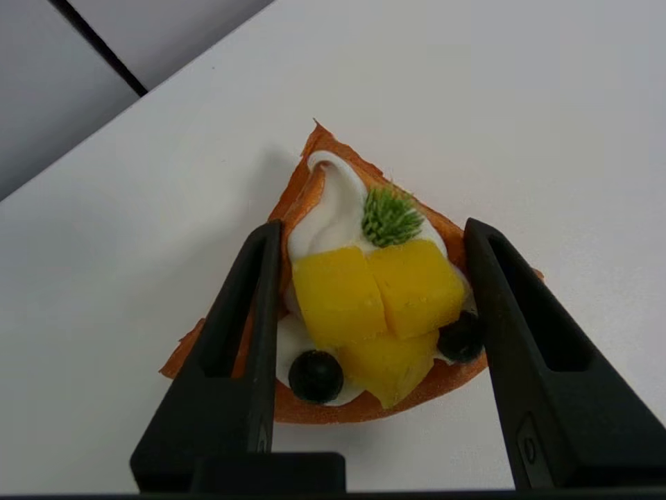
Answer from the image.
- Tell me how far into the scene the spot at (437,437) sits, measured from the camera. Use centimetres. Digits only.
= 15.8
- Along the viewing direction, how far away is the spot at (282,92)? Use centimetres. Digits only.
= 17.7
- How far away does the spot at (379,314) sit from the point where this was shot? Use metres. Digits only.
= 0.109
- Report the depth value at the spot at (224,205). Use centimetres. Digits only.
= 17.1
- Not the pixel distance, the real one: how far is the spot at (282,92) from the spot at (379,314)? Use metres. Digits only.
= 0.108
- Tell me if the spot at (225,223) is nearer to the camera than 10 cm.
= nope
